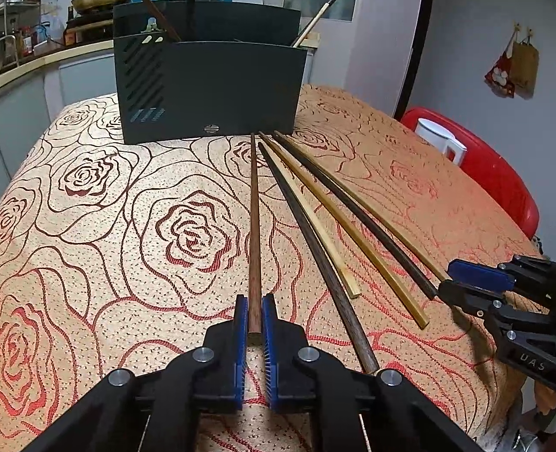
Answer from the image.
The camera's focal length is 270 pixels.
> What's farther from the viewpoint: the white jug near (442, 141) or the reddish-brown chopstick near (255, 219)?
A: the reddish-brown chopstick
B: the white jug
B
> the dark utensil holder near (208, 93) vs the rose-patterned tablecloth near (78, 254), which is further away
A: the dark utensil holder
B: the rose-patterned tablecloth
A
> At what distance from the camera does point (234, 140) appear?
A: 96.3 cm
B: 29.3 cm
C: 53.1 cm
B
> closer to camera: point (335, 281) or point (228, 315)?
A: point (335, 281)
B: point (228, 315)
B
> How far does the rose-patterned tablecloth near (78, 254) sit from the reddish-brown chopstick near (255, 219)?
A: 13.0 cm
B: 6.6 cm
A
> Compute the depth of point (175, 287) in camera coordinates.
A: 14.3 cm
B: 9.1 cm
A
